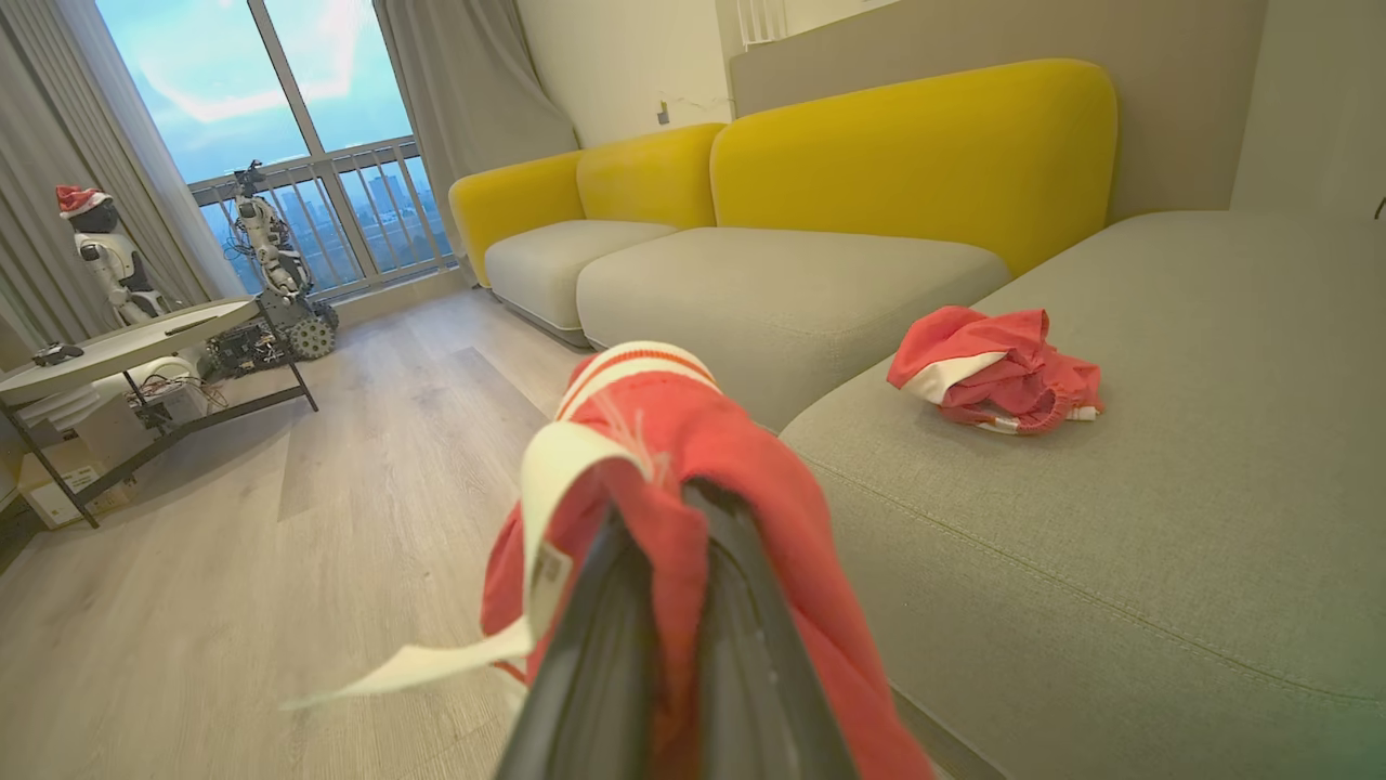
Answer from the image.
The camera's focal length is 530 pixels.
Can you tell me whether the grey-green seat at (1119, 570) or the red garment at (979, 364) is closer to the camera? The grey-green seat.
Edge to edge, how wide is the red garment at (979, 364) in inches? Around 4.4 in.
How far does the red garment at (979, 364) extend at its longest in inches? Around 7.6 in.
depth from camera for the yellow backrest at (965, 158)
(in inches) Around 44.5 in.
